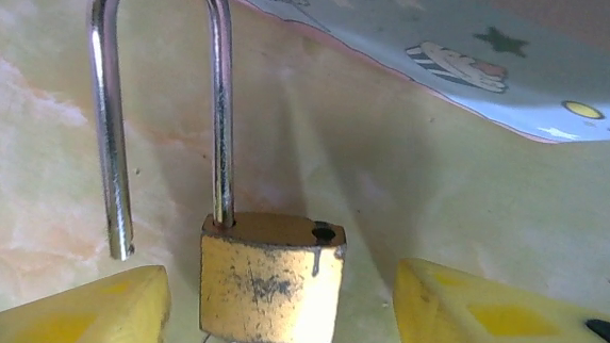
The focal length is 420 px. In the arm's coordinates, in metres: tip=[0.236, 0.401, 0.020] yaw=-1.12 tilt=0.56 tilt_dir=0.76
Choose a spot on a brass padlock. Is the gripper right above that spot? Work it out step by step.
Brass padlock: pixel (270, 284)
Where the gripper would land: (281, 282)
Gap right in the picture ~ 0.000 m
Gap up in the picture ~ 0.001 m
Picture right, in the arm's axes = (cos(yaw), sin(yaw)) = (cos(-1.12), sin(-1.12)) = (0.436, -0.900)
Picture up, in the arm's axes = (-sin(yaw), cos(yaw)) = (0.900, 0.436)
Move = gap right * picture right + gap up * picture up = 0.000 * (0.436, -0.900) + 0.001 * (0.900, 0.436) = (0.001, 0.000) m
Goal = tip + move = (0.236, 0.401) + (0.001, 0.000) = (0.237, 0.401) m
Length of the move = sqrt(0.001**2 + 0.000**2) = 0.001 m
Lined up (within 0.02 m)? 0.001 < 0.02, so yes
